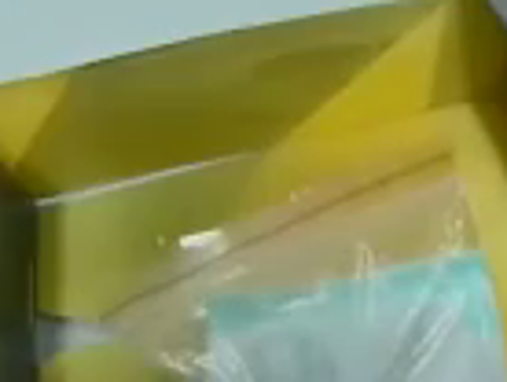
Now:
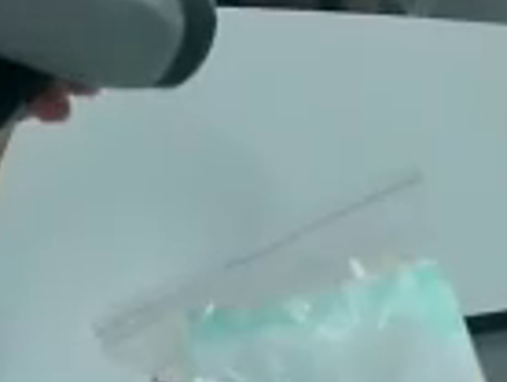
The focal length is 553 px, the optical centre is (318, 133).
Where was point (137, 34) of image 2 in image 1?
moved
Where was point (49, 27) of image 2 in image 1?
moved
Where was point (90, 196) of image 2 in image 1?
out of view
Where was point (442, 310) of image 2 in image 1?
moved
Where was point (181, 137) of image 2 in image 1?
out of view
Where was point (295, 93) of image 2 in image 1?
out of view
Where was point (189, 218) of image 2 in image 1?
out of view
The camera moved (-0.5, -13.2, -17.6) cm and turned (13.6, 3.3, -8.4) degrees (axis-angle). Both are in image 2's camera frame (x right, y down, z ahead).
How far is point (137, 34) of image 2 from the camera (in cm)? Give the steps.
Match in image 1: it moved, so can't triangulate
Depth by eye ≈ 10.4 cm
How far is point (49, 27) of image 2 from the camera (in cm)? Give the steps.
Match in image 1: it moved, so can't triangulate
Depth by eye ≈ 10.1 cm
